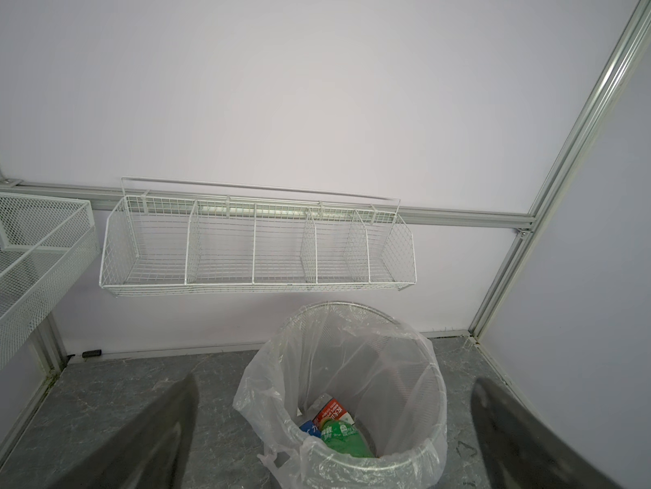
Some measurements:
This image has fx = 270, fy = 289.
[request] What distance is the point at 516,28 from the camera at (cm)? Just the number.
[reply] 53.5
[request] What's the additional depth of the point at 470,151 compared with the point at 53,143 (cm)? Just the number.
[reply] 18.2
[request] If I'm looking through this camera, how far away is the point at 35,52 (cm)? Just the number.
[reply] 40.4
